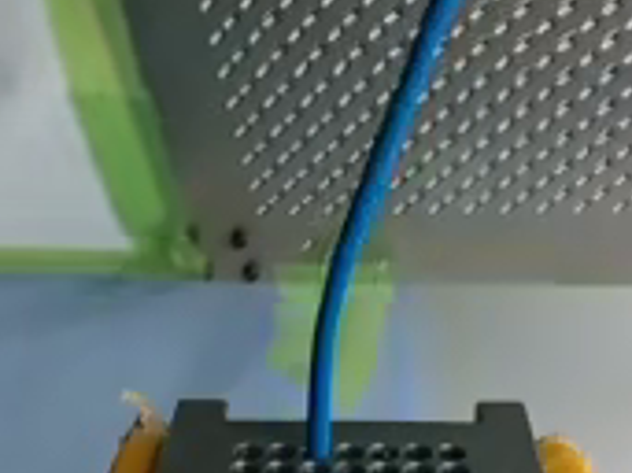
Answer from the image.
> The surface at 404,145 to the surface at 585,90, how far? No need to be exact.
Just about 10 centimetres.
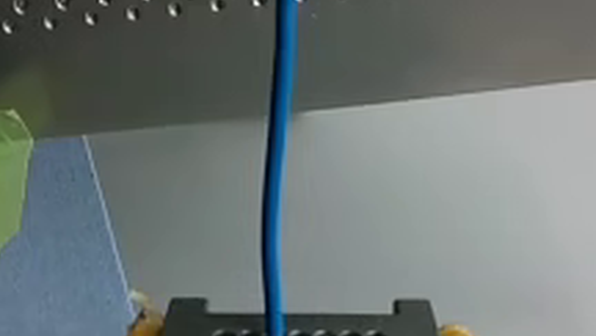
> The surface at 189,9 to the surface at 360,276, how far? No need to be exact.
Just about 37 centimetres.
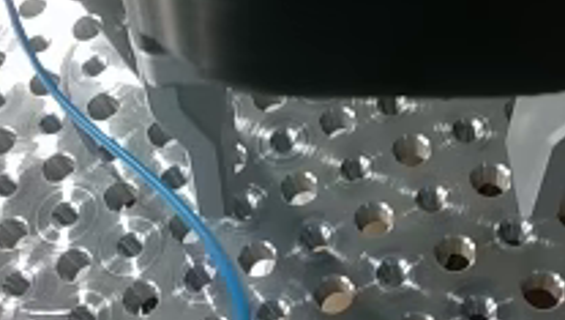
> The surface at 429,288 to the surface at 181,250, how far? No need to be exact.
Just about 6 centimetres.
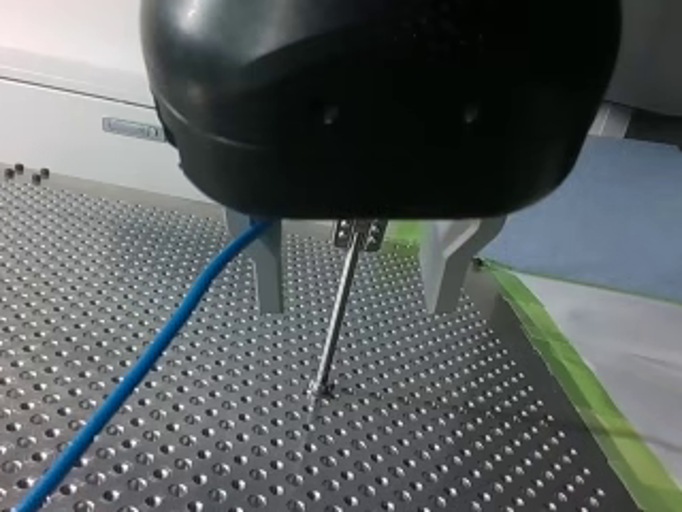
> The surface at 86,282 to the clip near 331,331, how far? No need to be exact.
Just about 22 centimetres.
